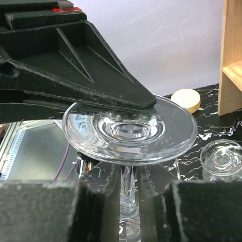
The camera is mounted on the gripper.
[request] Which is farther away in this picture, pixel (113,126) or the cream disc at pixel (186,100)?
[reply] I'd go with the cream disc at pixel (186,100).
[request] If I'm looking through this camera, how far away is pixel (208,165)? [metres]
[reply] Somewhere near 0.262 metres.
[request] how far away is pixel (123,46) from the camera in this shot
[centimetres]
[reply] It's about 71.5 centimetres away.
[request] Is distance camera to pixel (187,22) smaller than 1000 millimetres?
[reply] yes
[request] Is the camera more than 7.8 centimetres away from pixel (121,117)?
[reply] yes
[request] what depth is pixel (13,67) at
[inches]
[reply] Around 4.2 inches.
